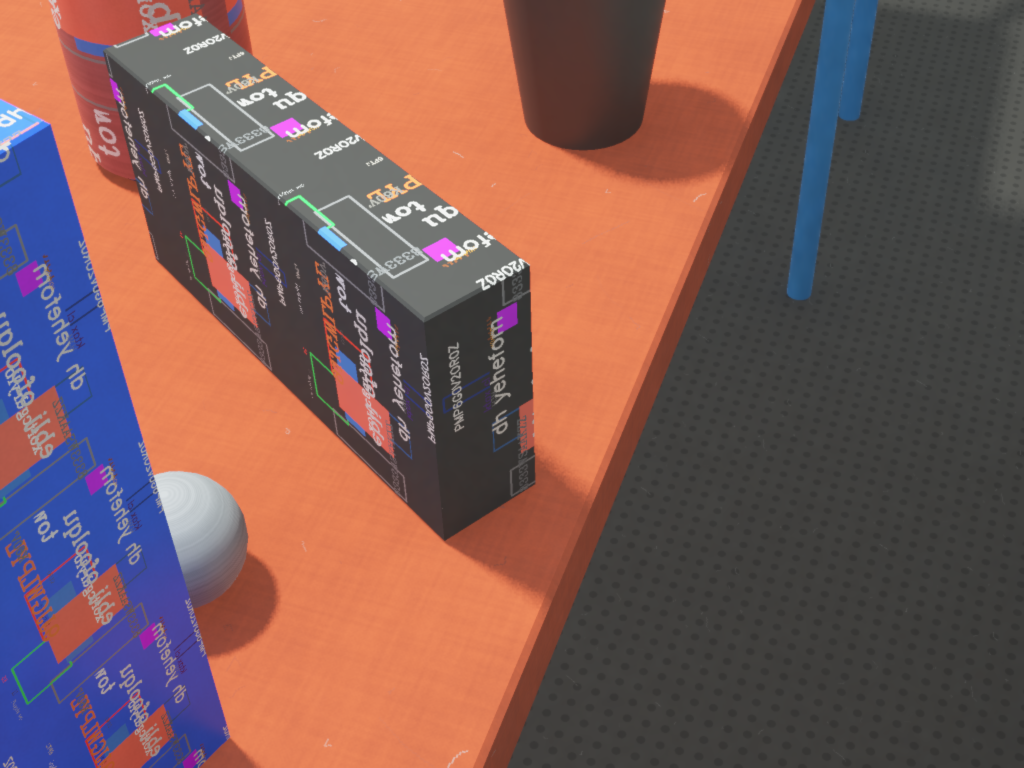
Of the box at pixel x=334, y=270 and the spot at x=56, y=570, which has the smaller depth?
the spot at x=56, y=570
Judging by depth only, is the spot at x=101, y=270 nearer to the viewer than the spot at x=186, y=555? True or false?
false
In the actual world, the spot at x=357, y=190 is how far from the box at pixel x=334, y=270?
about 0.026 metres
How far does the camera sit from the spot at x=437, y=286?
about 0.389 metres
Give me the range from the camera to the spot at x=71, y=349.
about 0.285 metres
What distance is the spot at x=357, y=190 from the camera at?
about 0.420 metres
